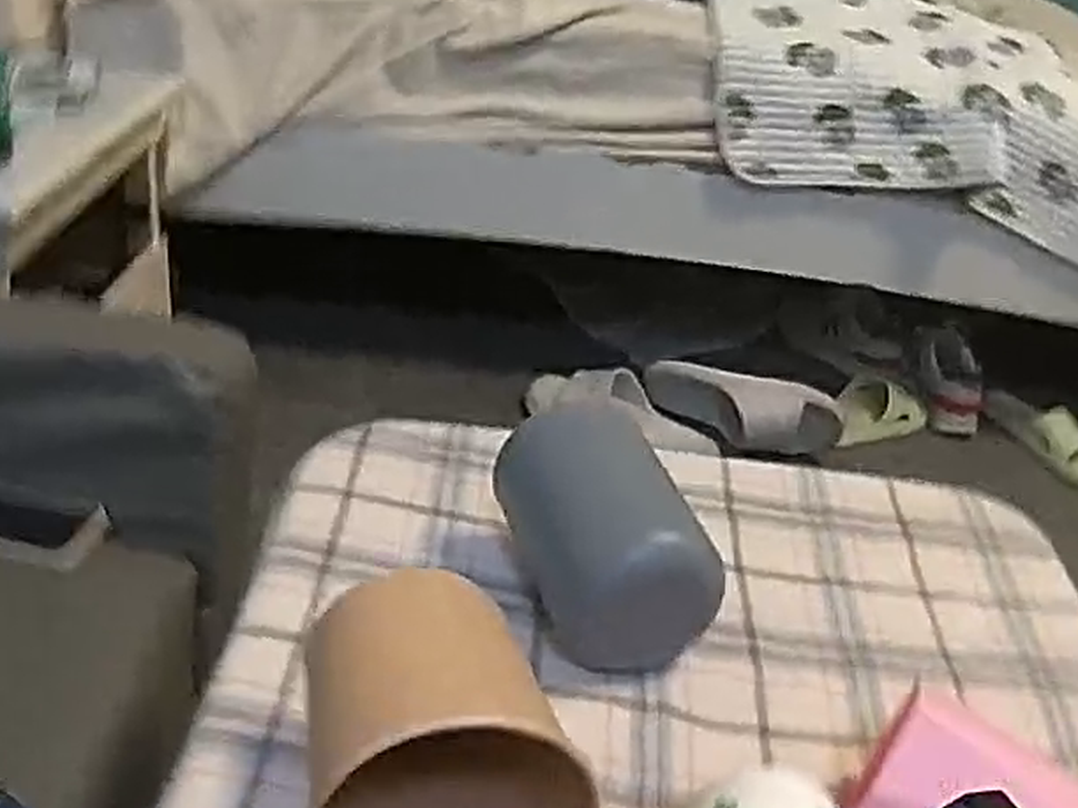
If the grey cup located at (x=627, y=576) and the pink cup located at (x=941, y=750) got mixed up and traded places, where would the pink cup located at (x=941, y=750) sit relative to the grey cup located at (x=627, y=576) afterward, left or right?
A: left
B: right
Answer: A
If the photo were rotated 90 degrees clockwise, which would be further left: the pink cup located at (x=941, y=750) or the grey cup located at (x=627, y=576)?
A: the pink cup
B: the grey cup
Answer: A
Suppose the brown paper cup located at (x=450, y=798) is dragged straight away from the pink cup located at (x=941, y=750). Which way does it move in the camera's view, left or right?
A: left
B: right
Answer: A
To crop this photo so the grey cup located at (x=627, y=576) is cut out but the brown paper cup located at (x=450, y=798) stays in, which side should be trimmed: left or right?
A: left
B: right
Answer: B
